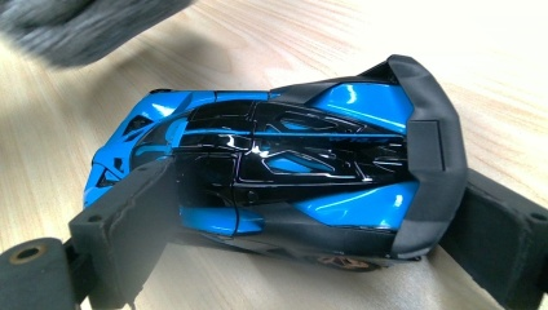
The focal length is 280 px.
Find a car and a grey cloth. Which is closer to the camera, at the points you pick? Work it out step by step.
Car: at (321, 164), depth ≈ 7.6 cm
Grey cloth: at (69, 31), depth ≈ 13.3 cm
Compare the depths: 7.6 < 13.3
Closer to the camera: car
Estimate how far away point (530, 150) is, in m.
0.10
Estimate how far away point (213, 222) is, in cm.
8.7
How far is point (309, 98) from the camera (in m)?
0.09
